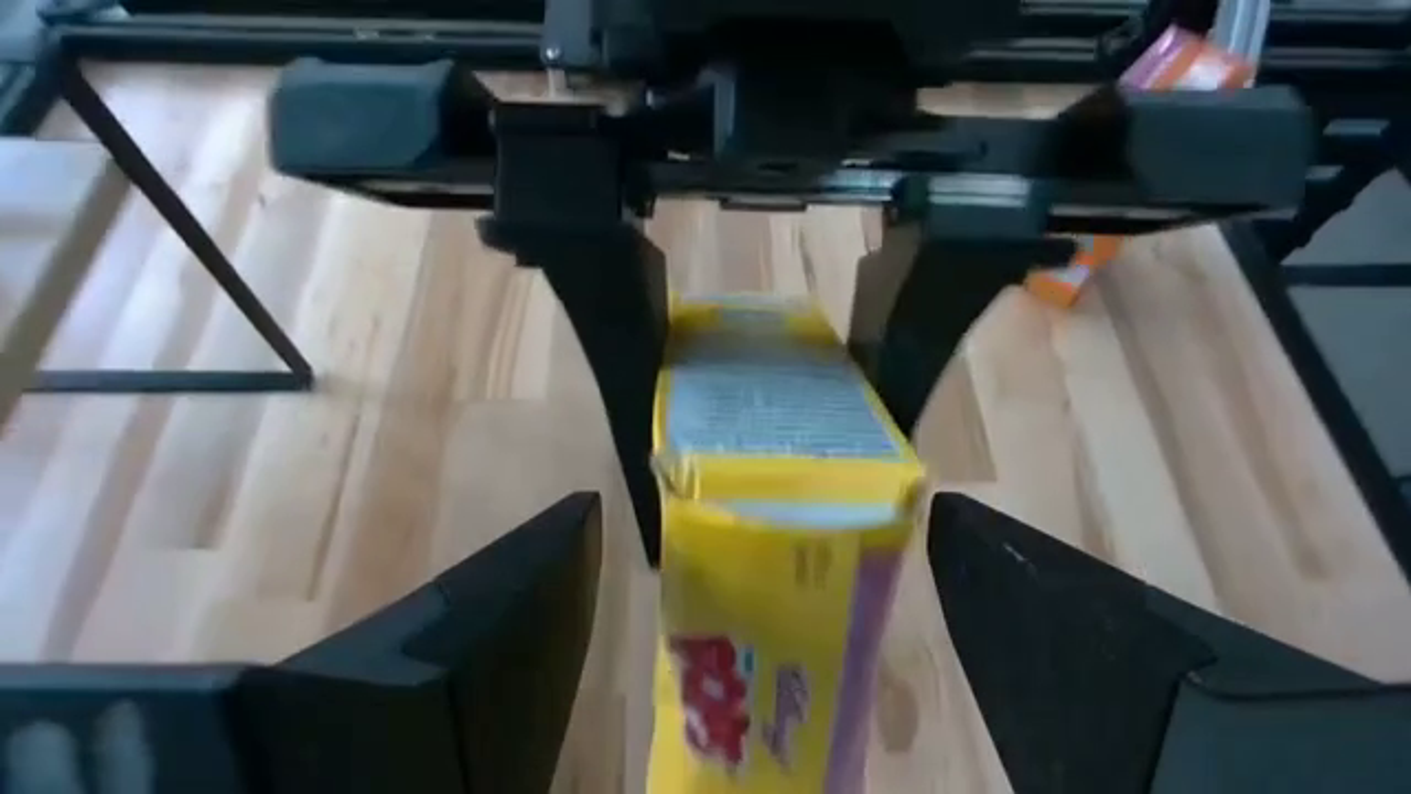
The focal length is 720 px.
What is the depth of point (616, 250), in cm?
12.6
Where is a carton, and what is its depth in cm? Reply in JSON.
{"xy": [790, 475], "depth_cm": 10.3}
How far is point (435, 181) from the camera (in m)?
0.127
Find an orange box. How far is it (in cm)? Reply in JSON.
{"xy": [1182, 65], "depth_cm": 31.6}
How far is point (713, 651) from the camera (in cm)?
10.5
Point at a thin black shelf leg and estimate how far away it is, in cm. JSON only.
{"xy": [71, 382], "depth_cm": 34.5}
